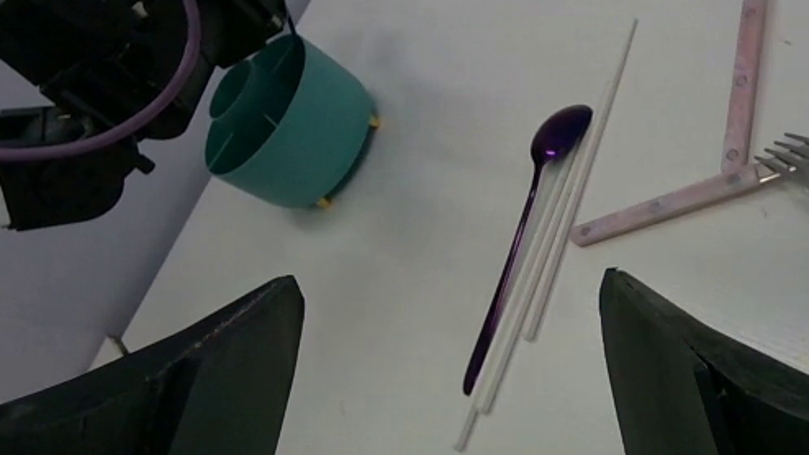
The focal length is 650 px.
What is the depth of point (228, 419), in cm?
10.3
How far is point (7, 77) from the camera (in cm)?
68.1
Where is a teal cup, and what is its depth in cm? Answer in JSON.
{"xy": [292, 123], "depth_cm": 52.5}
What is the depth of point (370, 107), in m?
0.594
